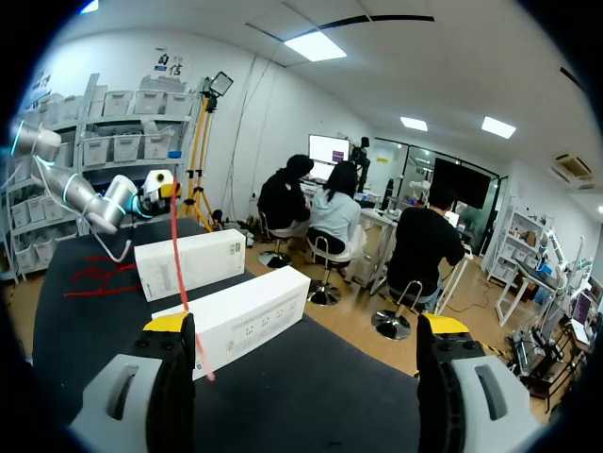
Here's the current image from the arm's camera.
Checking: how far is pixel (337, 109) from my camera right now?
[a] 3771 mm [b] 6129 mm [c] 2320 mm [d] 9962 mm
[a]
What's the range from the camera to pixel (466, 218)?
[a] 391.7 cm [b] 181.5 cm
[a]
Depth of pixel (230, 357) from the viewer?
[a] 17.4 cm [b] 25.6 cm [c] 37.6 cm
[b]
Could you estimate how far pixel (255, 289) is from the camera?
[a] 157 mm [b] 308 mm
[b]
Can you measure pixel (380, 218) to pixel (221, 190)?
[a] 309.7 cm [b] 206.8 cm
[b]
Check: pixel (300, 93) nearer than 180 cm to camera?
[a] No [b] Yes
[a]
